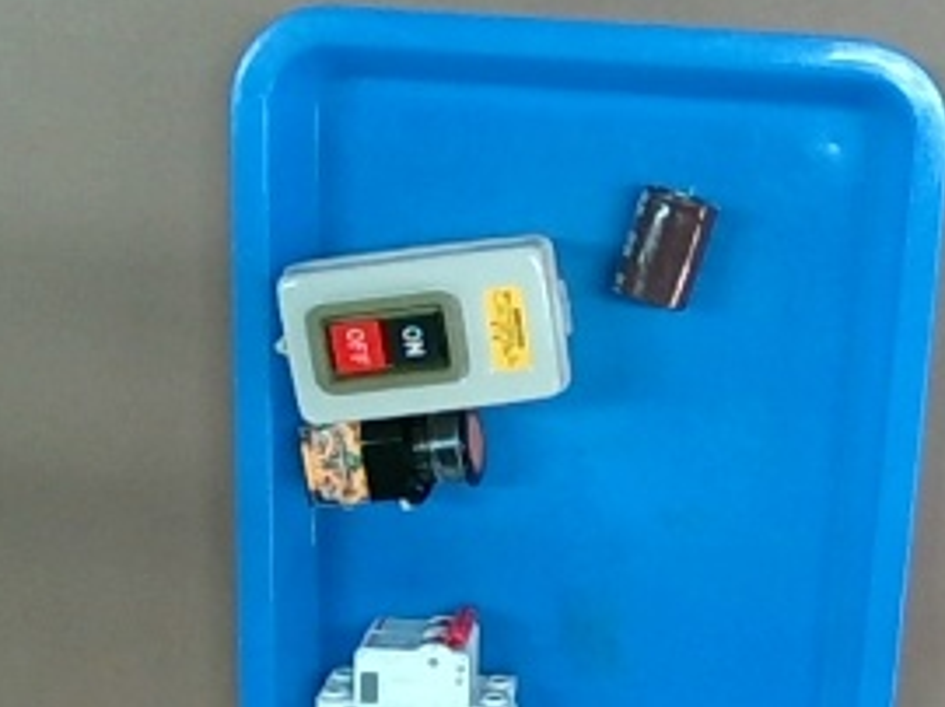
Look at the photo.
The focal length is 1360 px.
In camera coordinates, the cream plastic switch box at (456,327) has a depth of 48.7 cm.
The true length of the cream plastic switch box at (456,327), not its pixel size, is 10.5 cm.
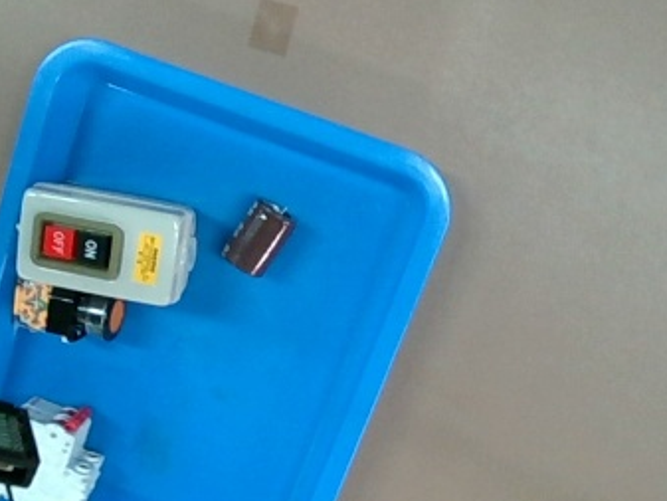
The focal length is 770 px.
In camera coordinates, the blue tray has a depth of 51.4 cm.
